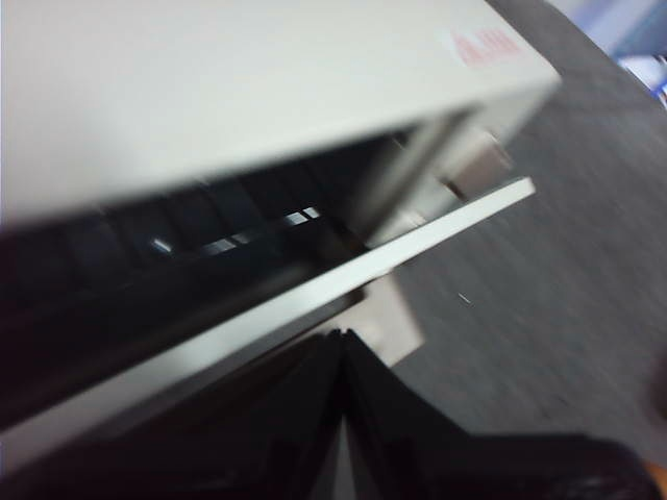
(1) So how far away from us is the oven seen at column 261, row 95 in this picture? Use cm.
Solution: 13.8
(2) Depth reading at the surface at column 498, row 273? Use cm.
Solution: 42.6
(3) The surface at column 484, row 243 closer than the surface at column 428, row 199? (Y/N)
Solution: N.
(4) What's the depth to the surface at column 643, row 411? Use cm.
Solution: 40.1
